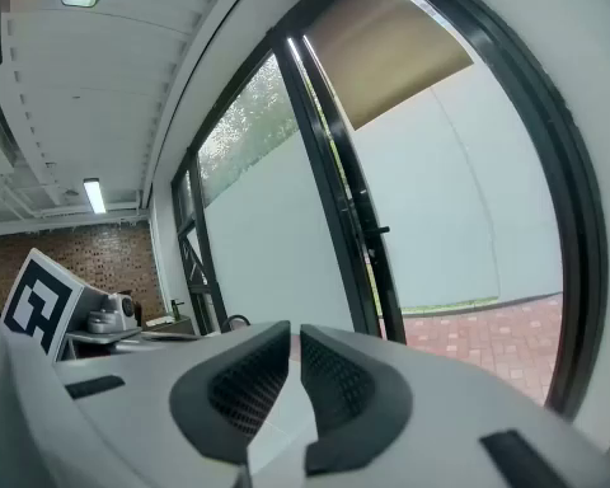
d(pixel <298, 320>, the handle at <372, 229>) = 75 cm
pixel <203, 306> camera distance = 239 cm
deeper object, pixel <350, 117> vs pixel <247, 169> = Pixel <247, 169>
the handle at <372, 229> or pixel <253, 266> in front = The handle at <372, 229>
depth reading for pixel <370, 207> = 74 cm
pixel <298, 320> camera depth = 116 cm
